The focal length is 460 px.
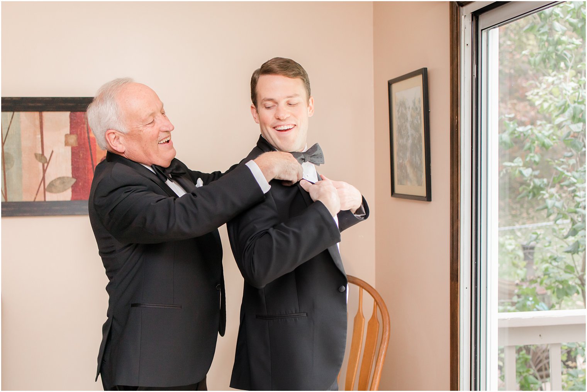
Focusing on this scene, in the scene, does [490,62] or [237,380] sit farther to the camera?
[490,62]

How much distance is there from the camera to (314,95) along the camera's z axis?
284 cm

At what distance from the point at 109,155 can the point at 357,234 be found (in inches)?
67.3

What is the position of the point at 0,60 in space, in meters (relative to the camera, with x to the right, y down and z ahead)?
(-1.65, -0.76, 2.59)

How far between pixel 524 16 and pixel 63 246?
8.47ft

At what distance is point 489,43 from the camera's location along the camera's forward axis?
6.21ft

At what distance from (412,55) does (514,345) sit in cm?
147

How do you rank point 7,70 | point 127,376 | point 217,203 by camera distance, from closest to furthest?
point 217,203 < point 127,376 < point 7,70

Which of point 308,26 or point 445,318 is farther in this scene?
point 308,26

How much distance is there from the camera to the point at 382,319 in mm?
2117

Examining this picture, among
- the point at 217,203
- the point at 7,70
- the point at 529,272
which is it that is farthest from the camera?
the point at 7,70

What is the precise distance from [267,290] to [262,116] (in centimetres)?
54

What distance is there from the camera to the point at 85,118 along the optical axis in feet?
8.66

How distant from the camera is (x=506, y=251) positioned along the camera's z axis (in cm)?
188

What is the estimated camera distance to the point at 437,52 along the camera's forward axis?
2.14 metres

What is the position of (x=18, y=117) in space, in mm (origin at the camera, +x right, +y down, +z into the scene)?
(-1553, -445, 2594)

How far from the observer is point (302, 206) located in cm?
138

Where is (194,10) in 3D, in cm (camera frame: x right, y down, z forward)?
(-59, -110, 272)

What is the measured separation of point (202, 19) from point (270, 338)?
2069 millimetres

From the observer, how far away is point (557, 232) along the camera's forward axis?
1.65 m

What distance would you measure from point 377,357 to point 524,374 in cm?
60

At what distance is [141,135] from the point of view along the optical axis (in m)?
1.61

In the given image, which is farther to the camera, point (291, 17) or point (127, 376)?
point (291, 17)
